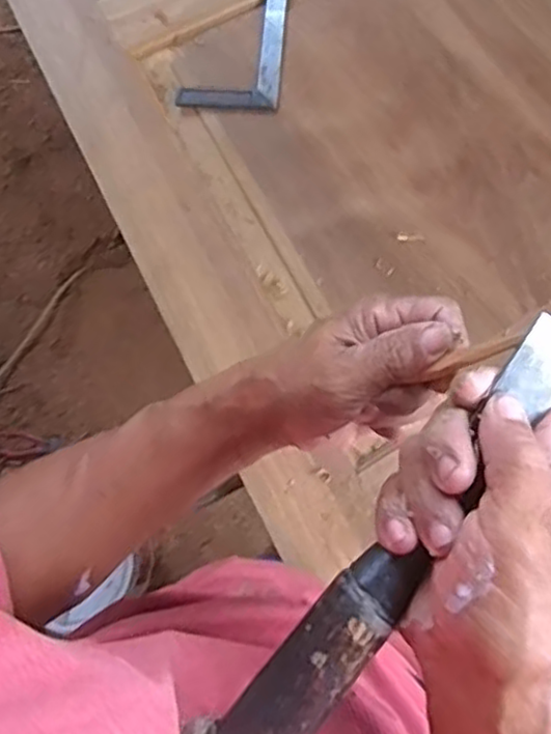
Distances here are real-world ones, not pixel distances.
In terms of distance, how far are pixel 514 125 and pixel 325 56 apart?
270 millimetres

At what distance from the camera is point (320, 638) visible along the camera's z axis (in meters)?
0.32

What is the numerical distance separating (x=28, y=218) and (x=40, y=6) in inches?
30.15

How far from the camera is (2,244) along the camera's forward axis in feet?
5.30

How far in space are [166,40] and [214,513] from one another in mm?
862

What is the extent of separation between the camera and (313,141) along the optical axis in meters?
0.83

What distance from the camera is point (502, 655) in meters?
0.28

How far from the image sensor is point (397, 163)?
80.6cm

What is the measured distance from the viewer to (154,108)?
85.6 cm

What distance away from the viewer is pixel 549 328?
12.23 inches

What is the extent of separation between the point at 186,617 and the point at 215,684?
8.9 cm

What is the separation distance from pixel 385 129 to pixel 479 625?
2.210 feet

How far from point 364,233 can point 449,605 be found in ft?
1.90

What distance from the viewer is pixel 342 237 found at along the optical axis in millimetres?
810

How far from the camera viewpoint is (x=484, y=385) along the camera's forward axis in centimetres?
31.1

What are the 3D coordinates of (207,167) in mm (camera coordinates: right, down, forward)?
(-84, -255, 843)

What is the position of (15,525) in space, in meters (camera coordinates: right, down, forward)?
(-0.143, 0.081, 0.439)

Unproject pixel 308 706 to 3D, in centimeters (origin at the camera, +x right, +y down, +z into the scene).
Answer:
(1.7, 13.0, 31.3)
